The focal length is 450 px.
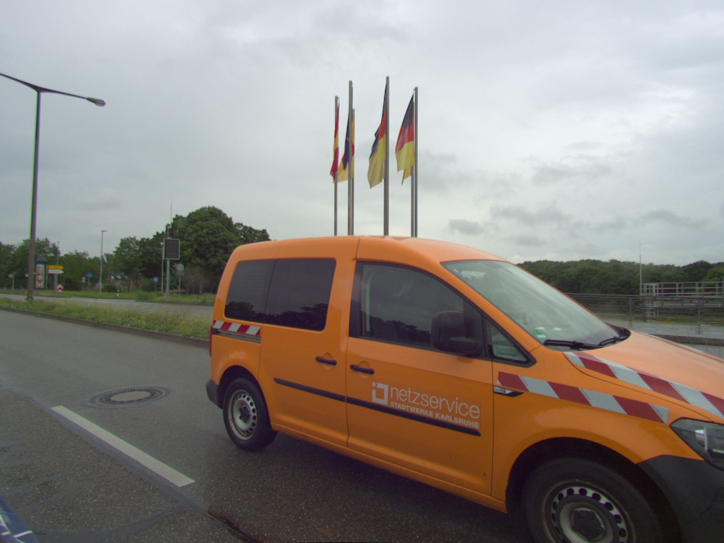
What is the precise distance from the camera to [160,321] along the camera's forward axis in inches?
468

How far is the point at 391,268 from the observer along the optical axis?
469cm

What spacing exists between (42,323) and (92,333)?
13.6ft

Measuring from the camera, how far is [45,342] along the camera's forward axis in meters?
9.68

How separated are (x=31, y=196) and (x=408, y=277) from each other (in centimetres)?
2188

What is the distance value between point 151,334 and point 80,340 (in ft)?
4.90

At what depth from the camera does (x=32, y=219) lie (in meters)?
19.8

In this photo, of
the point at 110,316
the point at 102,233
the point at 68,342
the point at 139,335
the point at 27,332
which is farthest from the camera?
the point at 102,233

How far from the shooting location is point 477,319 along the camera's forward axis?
380 centimetres

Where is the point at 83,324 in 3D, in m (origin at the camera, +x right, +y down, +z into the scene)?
(-8.46, 1.56, 13.44)

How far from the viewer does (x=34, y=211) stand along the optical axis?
19.8 meters

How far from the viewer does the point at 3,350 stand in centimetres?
852

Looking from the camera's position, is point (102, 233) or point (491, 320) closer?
point (491, 320)

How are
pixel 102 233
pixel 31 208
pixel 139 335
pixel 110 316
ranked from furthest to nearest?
pixel 102 233 → pixel 31 208 → pixel 110 316 → pixel 139 335

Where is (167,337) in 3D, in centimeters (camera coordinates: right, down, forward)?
(-445, 147, 1020)

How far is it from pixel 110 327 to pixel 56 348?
3.31 meters

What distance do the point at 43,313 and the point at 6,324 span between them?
2494mm

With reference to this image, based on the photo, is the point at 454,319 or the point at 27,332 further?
the point at 27,332

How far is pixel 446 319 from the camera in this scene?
395cm

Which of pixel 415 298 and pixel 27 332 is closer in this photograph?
pixel 415 298

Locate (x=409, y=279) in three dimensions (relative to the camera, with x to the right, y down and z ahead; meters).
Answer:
(0.48, 0.08, 4.56)

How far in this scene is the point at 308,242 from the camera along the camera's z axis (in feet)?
14.1

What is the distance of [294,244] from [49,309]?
16929mm
